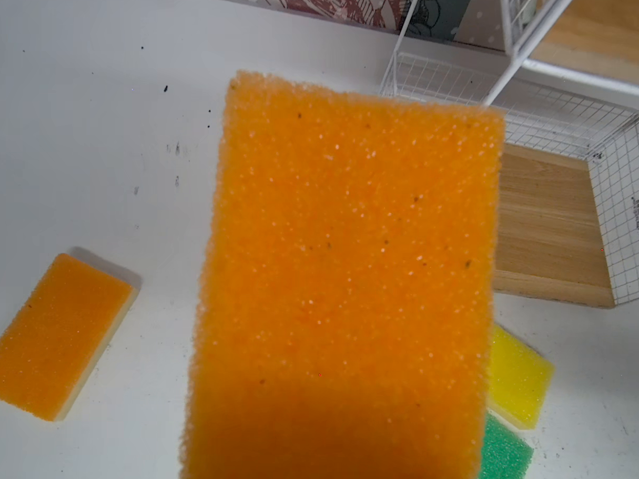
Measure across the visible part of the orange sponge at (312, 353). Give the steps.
Real span ≈ 6.7 cm
Endpoints: (194, 340), (488, 373)
Apparent span = √((488 - 194)² + (373 - 340)²) = 296 px
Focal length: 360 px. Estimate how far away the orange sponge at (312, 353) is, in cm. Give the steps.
Depth = focal length × real span / apparent span = 360 × 6.7 / 296 = 8.1 cm
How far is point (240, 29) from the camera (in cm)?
44.2
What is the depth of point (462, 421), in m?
0.08
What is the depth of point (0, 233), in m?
0.32
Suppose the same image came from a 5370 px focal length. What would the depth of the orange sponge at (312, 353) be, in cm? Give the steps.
Depth = focal length × real span / apparent span = 5370 × 6.7 / 296 = 121.6 cm
